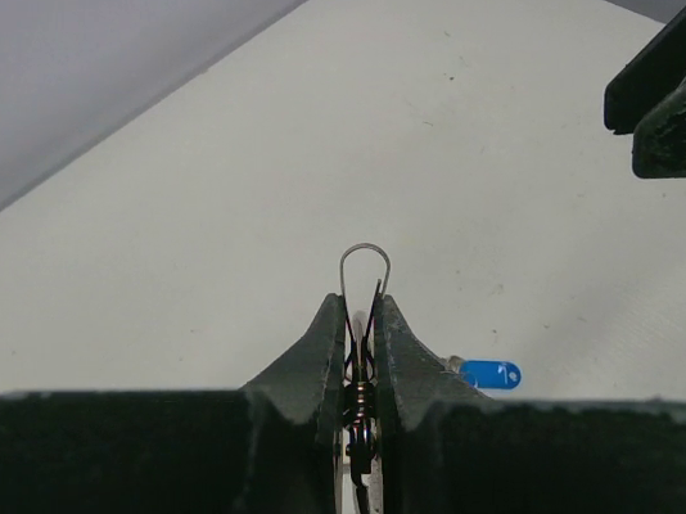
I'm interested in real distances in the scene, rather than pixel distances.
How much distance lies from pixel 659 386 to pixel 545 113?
0.293 meters

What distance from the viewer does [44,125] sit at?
0.587 meters

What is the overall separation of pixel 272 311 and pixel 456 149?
0.249 meters

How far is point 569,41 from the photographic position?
568mm

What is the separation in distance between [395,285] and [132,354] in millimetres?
246

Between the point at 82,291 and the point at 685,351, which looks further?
the point at 82,291

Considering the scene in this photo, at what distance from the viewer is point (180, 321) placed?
474 mm

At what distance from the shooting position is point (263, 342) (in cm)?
45.0

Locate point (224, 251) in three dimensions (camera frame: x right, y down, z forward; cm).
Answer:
(-11.7, -0.6, 50.5)

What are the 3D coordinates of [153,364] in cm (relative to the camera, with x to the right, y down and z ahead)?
(-16.9, 9.5, 45.8)

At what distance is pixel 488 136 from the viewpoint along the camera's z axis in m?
0.518

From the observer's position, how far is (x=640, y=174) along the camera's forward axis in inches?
4.27

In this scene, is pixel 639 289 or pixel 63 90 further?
pixel 63 90

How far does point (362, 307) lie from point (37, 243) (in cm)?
36.6

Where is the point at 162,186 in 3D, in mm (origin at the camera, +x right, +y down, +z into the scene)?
(-198, -77, 561)

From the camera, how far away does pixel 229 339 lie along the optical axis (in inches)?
17.98

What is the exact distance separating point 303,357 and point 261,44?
643 millimetres

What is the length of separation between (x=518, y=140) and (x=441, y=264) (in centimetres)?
16.5

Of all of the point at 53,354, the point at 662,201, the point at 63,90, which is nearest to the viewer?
the point at 662,201

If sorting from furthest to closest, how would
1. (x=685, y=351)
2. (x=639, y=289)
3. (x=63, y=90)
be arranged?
(x=63, y=90) > (x=639, y=289) > (x=685, y=351)

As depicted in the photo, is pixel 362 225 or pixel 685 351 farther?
pixel 362 225

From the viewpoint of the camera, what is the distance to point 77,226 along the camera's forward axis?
55.4 centimetres

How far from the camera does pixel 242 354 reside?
44.8 centimetres
